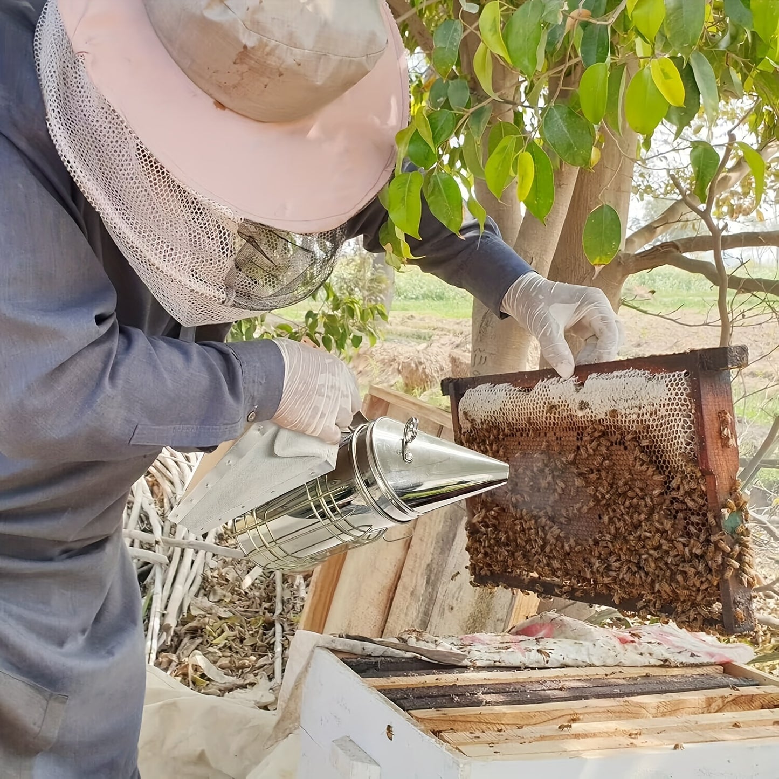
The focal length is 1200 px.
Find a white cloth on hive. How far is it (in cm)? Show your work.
Location: (586, 647)
Edge pixels: (399, 637), (754, 653)
Span in the image = sqrt((754 - 399)**2 + (653 - 637)**2) = 355 px
Actual span ~ 44.0 cm
Depth = focal length * actual span / span in the image = 1200 * 44.0 / 355 = 148.7 cm
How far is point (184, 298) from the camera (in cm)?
115.8
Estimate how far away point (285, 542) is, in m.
1.399
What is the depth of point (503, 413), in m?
1.529
